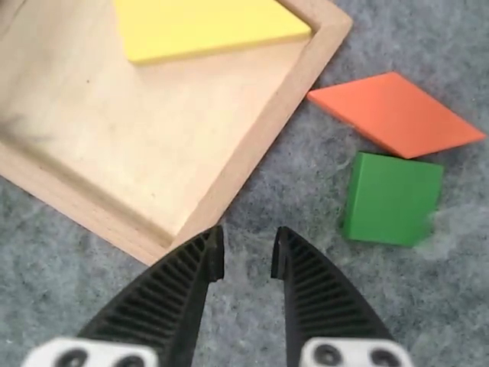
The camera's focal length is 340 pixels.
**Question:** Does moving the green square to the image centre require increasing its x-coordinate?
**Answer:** no

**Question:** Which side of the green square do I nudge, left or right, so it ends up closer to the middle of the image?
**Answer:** right

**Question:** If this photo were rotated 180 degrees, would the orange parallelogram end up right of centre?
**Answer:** no

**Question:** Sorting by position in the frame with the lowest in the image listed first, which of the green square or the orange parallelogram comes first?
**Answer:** the green square

